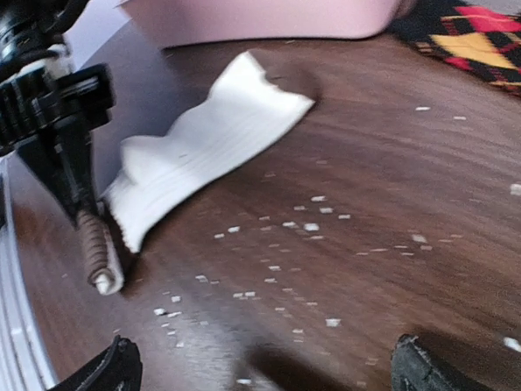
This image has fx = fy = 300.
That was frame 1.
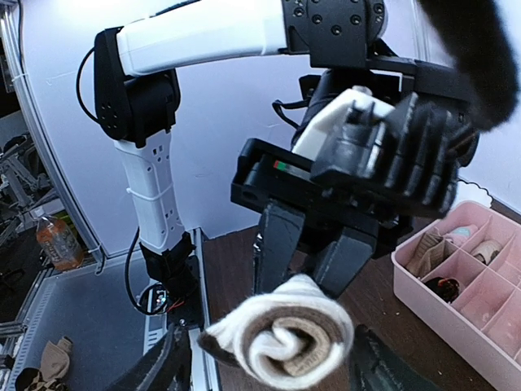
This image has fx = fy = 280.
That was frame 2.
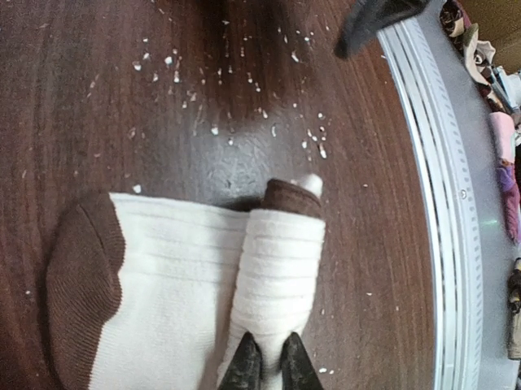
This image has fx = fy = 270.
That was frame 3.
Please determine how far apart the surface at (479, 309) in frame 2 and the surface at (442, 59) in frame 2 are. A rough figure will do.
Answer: about 63 centimetres
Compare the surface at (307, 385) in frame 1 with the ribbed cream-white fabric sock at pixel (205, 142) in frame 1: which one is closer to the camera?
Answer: the surface at (307, 385) in frame 1
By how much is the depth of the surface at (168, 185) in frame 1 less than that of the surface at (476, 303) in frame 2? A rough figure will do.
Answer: 14 centimetres
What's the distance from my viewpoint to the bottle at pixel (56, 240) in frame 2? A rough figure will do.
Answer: about 60 centimetres
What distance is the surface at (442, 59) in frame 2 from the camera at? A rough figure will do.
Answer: about 59 centimetres
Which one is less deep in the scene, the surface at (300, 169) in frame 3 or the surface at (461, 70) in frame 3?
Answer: the surface at (300, 169) in frame 3
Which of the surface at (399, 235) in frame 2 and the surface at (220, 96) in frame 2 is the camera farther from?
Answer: the surface at (220, 96) in frame 2
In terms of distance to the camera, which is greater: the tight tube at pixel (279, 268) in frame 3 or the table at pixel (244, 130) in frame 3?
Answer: the table
